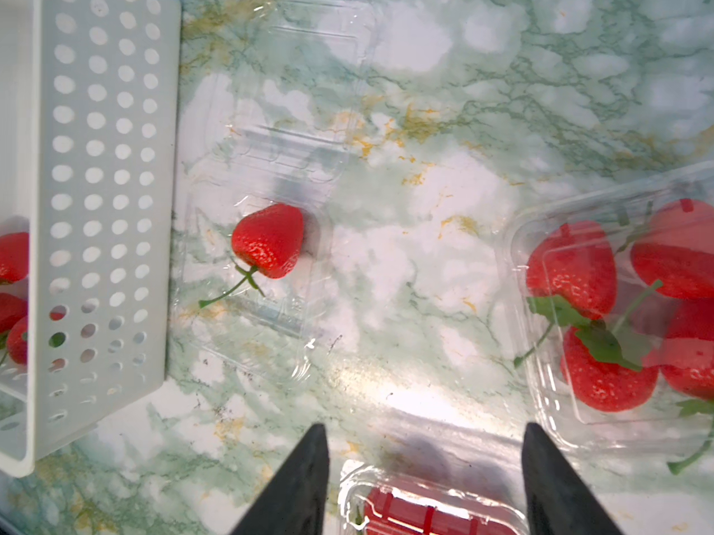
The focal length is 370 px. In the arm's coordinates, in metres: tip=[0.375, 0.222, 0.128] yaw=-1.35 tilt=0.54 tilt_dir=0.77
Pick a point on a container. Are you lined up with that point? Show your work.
Container: pixel (675, 223)
Going straight down, the gripper lands at: (479, 328)
Gap right in the image ≈ 0.081 m
Gap up in the image ≈ 0.054 m
Image right, in the arm's axes = (cos(yaw), sin(yaw)) = (cos(-1.35), sin(-1.35)) = (0.219, -0.976)
Image up, in the arm's axes = (-sin(yaw), cos(yaw)) = (0.976, 0.219)
Move = gap right · image right + gap up · image up = 0.081 · (0.219, -0.976) + 0.054 · (0.976, 0.219) = (0.070, -0.067) m
New position = tip + move = (0.375, 0.222) + (0.070, -0.067) = (0.445, 0.155) m
Length of the move = √(0.070² + (-0.067)²) = 0.097 m
Lined up (within 0.02 m)? 0.097 ≥ 0.02, so no
